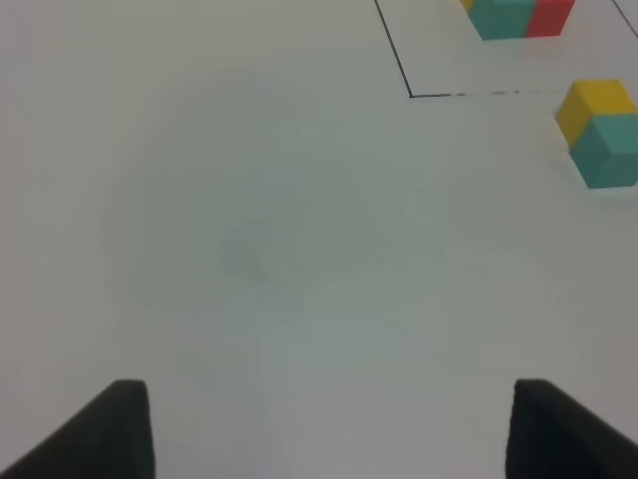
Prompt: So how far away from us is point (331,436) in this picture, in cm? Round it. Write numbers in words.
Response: Thirty-five centimetres.

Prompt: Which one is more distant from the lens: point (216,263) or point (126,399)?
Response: Point (216,263).

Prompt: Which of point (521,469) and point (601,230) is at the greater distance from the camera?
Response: Point (601,230).

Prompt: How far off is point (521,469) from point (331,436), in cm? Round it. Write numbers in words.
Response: Twenty-five centimetres.

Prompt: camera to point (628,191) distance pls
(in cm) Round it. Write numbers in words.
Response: Forty-nine centimetres.

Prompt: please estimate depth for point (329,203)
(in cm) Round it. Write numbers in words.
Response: Forty-five centimetres.

